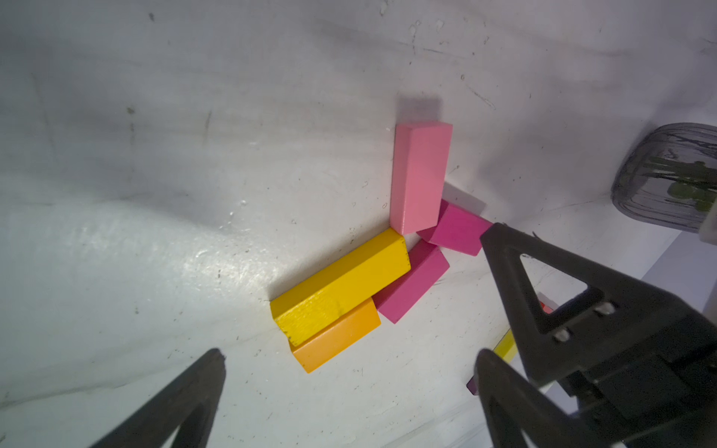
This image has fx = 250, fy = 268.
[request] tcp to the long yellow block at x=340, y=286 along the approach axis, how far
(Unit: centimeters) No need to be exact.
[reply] 6 centimeters forward.
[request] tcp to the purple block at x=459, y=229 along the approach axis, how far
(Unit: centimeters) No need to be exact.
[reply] 9 centimeters forward.
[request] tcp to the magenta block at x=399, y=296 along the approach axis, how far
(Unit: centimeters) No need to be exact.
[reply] 7 centimeters forward.
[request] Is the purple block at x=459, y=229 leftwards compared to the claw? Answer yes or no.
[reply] No.
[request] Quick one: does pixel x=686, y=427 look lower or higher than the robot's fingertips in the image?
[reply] Pixel x=686, y=427 is lower in the image.
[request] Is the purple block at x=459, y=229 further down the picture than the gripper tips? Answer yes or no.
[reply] No.
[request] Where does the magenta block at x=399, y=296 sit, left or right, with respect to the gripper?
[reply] For the magenta block at x=399, y=296, it's right.
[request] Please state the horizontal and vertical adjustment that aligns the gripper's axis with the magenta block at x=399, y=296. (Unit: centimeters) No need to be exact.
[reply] Go 3 centimeters right and 4 centimeters down.
